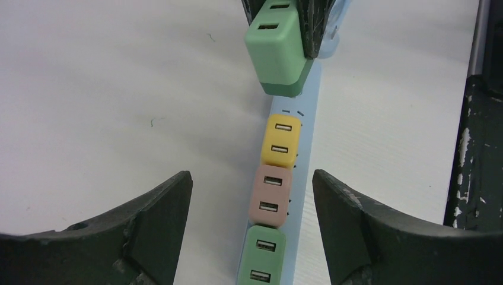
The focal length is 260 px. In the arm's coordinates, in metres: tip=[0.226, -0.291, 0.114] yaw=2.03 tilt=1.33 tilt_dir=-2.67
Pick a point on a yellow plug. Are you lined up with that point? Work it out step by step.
Yellow plug: pixel (280, 139)
Spot straight below the gripper: (254, 188)
Offset right in the image ≈ 0.020 m
Offset up in the image ≈ 0.035 m
Image right, in the arm's axes = (cos(yaw), sin(yaw)) = (cos(2.03), sin(2.03)) = (-0.443, 0.896)
Image up, in the arm's axes = (-sin(yaw), cos(yaw)) = (-0.896, -0.443)
Move = offset right · image right + offset up · image up = 0.020 · (-0.443, 0.896) + 0.035 · (-0.896, -0.443) = (-0.040, 0.002) m
Goal = tip + move = (0.226, -0.291) + (-0.040, 0.002) = (0.186, -0.289) m
Distance to move = √((-0.040)² + 0.002²) = 0.040 m
Lined up (within 0.02 m)? 0.040 ≥ 0.02, so no
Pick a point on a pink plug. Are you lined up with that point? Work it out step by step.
Pink plug: pixel (271, 196)
Spot straight below the gripper: (254, 188)
Offset right in the image ≈ 0.012 m
Offset up in the image ≈ -0.006 m
Image right, in the arm's axes = (cos(yaw), sin(yaw)) = (cos(2.03), sin(2.03)) = (-0.443, 0.896)
Image up, in the arm's axes = (-sin(yaw), cos(yaw)) = (-0.896, -0.443)
Move = offset right · image right + offset up · image up = 0.012 · (-0.443, 0.896) + (-0.006) · (-0.896, -0.443) = (0.000, 0.013) m
Goal = tip + move = (0.226, -0.291) + (0.000, 0.013) = (0.226, -0.278) m
Distance to move = √(0.000² + 0.013²) = 0.013 m
Lined up (within 0.02 m)? 0.013 < 0.02, so yes
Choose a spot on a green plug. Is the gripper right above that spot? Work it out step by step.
Green plug: pixel (261, 258)
Spot straight below the gripper: (254, 188)
Offset right in the image ≈ 0.004 m
Offset up in the image ≈ -0.043 m
Image right, in the arm's axes = (cos(yaw), sin(yaw)) = (cos(2.03), sin(2.03)) = (-0.443, 0.896)
Image up, in the arm's axes = (-sin(yaw), cos(yaw)) = (-0.896, -0.443)
Move = offset right · image right + offset up · image up = 0.004 · (-0.443, 0.896) + (-0.043) · (-0.896, -0.443) = (0.037, 0.023) m
Goal = tip + move = (0.226, -0.291) + (0.037, 0.023) = (0.263, -0.268) m
Distance to move = √(0.037² + 0.023²) = 0.044 m
Lined up (within 0.02 m)? 0.044 ≥ 0.02, so no
